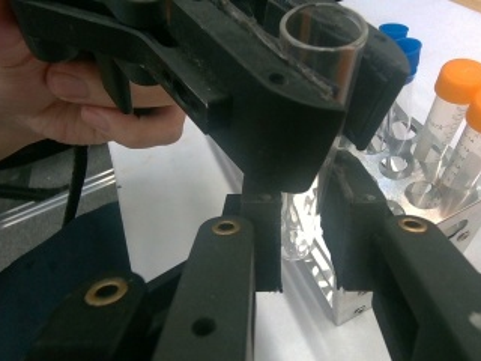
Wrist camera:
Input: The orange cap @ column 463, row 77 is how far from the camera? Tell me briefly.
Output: The range from the camera to the orange cap @ column 463, row 77 is 5.7 in.
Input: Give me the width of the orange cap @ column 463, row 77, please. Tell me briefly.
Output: Measured across, the orange cap @ column 463, row 77 comes to 0.7 in.
